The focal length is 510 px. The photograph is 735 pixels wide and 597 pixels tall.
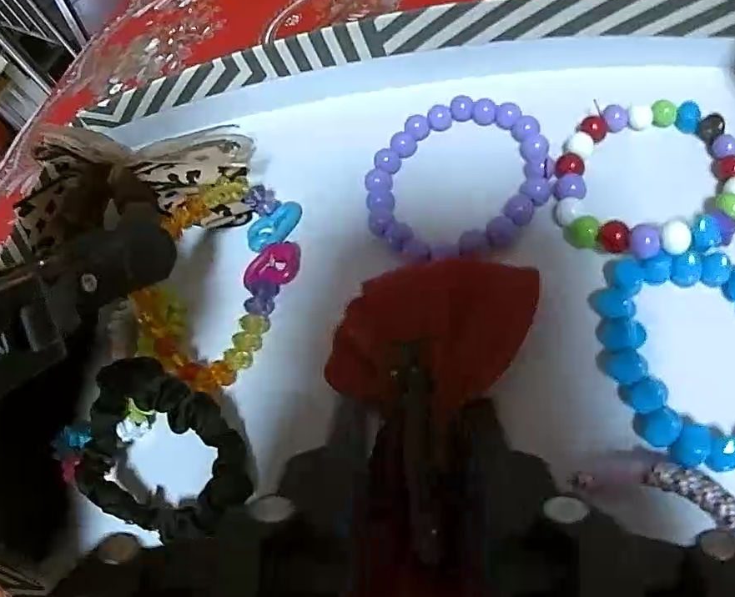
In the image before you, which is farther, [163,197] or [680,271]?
[163,197]

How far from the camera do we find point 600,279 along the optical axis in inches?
5.29

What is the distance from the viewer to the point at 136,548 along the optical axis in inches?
2.70

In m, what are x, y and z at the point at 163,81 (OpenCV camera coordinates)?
(-0.100, -0.103, 0.216)

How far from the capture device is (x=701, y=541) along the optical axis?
0.202 feet

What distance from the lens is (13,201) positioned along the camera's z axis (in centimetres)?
32.0

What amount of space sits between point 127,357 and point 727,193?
0.208 m

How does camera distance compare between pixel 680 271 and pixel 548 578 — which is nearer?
pixel 548 578

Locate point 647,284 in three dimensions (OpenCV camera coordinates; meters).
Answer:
(0.079, -0.003, 0.128)

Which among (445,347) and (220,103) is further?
(220,103)

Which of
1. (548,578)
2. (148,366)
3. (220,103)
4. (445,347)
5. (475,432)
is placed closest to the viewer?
(548,578)

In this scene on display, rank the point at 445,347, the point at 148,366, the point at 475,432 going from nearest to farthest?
1. the point at 475,432
2. the point at 445,347
3. the point at 148,366

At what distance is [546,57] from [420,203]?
76 mm

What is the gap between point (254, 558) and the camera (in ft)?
0.219

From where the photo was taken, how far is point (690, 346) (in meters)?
0.117

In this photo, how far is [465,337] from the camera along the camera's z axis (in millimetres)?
124

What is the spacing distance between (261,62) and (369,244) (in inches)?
3.93

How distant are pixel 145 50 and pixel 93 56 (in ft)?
0.374

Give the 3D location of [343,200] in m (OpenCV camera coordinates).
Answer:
(-0.009, -0.035, 0.182)

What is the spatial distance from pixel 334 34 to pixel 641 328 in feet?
0.504

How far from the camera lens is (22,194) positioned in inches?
12.54

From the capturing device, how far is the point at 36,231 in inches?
8.52

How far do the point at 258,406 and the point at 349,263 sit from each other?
5.6 cm
